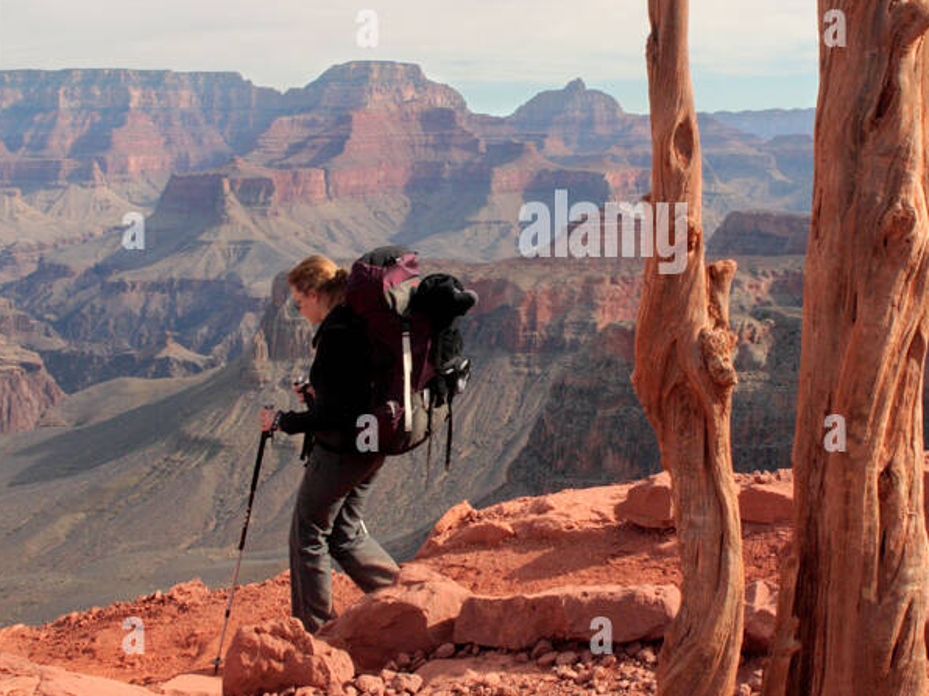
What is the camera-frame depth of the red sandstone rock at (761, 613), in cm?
659.0
